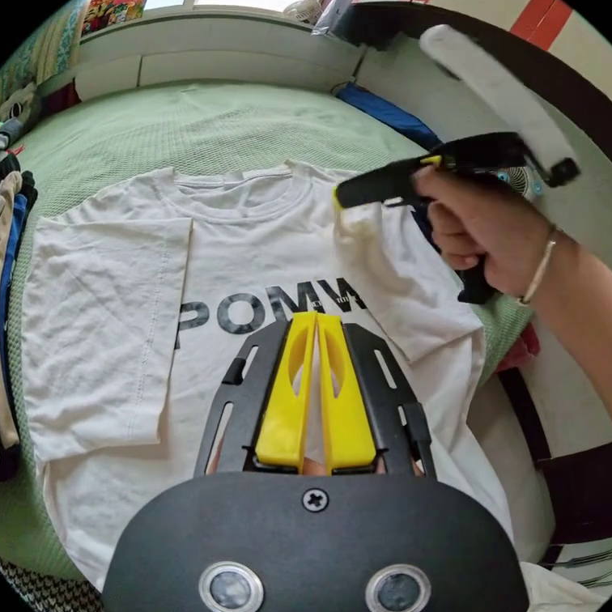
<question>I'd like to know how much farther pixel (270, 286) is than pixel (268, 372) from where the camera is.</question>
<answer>146mm</answer>
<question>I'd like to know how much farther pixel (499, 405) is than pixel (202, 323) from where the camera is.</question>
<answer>678mm</answer>
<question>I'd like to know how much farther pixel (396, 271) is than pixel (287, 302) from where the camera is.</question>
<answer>53mm</answer>
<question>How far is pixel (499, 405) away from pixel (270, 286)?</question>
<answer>1374mm</answer>
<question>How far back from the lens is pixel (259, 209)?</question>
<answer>282mm</answer>
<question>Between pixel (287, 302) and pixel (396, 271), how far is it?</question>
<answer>151mm</answer>
